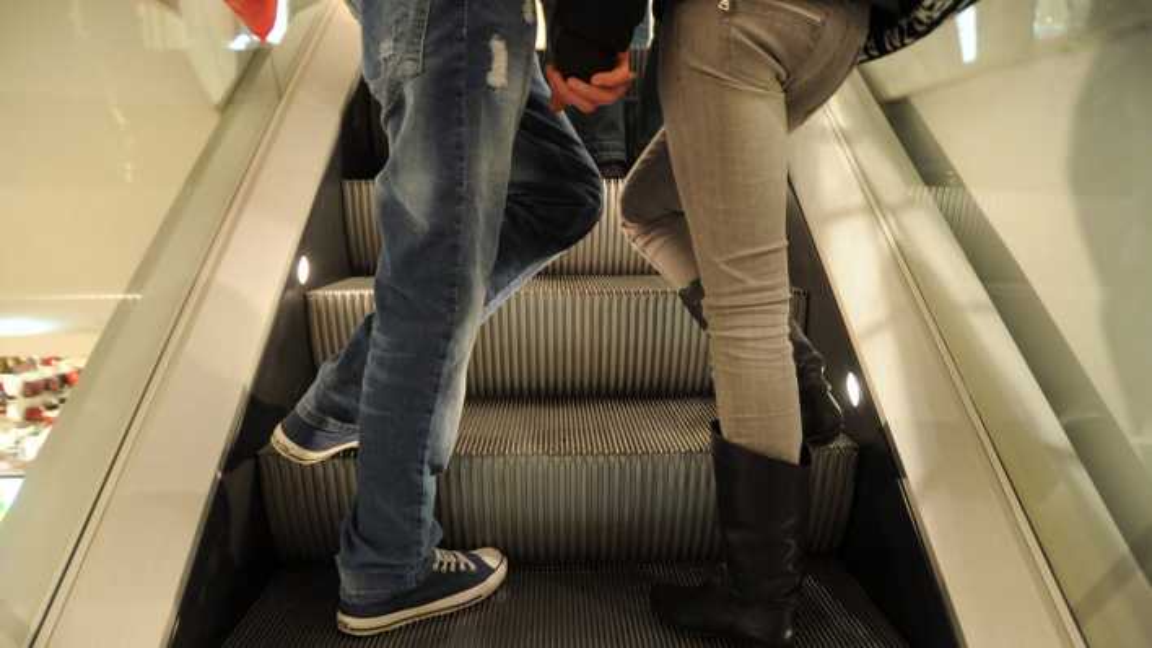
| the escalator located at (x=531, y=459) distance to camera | 1.3 m. |
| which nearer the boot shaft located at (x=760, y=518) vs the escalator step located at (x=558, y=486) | The boot shaft. |
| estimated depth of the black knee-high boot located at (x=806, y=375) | 1.3 m. |
